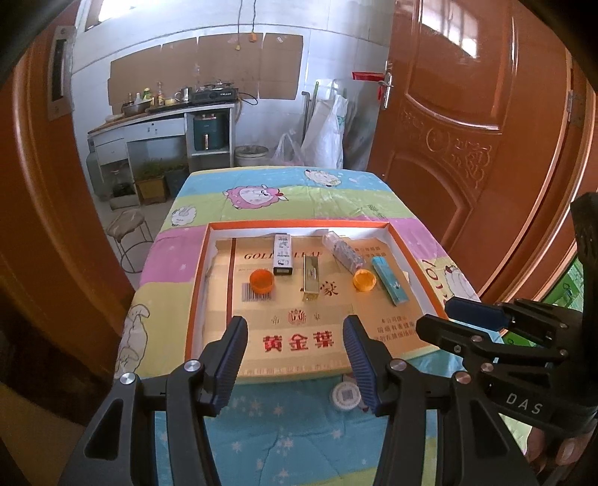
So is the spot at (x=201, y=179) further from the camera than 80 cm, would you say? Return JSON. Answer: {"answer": false}
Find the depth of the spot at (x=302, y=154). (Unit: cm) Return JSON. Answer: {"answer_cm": 149.8}
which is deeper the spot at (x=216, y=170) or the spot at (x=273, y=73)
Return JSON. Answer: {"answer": "spot at (x=273, y=73)"}
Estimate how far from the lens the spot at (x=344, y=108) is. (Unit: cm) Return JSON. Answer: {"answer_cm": 120.6}
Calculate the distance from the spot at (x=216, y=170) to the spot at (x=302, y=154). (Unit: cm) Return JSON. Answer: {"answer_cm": 109.5}
